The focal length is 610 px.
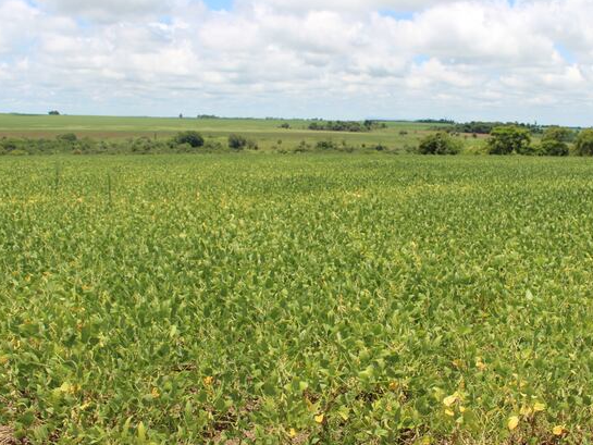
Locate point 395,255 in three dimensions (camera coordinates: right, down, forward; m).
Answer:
(1.62, 0.53, 9.90)

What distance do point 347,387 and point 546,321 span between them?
246cm

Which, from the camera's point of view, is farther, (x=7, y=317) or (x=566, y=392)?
(x=7, y=317)

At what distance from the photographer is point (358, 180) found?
28901mm

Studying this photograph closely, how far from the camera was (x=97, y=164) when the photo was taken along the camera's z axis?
4427 cm

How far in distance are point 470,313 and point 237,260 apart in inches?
154

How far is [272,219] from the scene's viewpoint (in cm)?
1525

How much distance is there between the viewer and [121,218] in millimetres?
16162

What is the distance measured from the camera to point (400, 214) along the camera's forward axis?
1556 centimetres

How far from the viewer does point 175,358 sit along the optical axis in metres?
5.73

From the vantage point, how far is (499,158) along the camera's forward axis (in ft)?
191

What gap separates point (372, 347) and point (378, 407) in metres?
1.15

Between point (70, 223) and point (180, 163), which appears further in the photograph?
point (180, 163)

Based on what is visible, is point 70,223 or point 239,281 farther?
point 70,223

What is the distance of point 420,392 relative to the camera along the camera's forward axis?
5.32 metres

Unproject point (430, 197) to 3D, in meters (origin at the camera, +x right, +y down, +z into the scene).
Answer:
(4.54, -0.85, 20.39)

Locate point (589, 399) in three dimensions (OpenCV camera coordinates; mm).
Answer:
(2262, 1374, 4603)

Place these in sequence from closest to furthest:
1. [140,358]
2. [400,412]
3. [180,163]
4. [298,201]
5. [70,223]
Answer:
[400,412] → [140,358] → [70,223] → [298,201] → [180,163]

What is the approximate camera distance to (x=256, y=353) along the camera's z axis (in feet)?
18.7

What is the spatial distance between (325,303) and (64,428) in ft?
10.2

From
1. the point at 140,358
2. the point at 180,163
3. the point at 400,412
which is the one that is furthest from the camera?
the point at 180,163

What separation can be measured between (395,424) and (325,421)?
773 mm

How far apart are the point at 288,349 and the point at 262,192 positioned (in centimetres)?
1862
